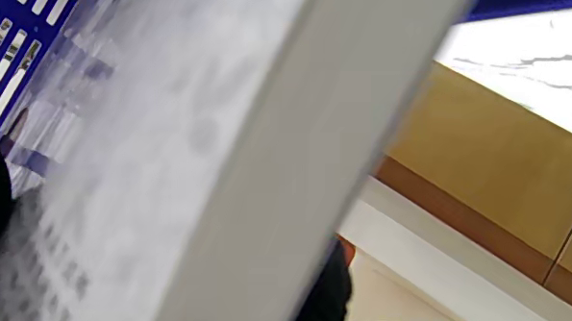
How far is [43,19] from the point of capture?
0.239 meters

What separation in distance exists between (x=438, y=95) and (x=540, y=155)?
110mm

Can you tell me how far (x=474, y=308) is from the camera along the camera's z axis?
52.0 centimetres

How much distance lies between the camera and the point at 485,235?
0.541 metres

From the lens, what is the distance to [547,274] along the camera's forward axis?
549 mm

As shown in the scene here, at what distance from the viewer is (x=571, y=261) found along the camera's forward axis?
1.819 feet

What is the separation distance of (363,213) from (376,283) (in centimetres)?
6.5

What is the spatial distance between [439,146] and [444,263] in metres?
0.111

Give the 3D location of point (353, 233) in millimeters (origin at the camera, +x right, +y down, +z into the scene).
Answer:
(59, 68, 505)

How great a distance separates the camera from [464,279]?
0.524 metres

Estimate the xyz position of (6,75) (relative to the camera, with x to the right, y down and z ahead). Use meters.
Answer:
(-0.130, -0.041, 0.233)

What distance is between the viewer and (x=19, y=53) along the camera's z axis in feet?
0.772

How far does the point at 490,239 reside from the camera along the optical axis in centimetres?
54.1

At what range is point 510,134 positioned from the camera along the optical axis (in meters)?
0.569

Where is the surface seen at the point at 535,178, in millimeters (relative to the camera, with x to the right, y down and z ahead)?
(229, 22, 564)
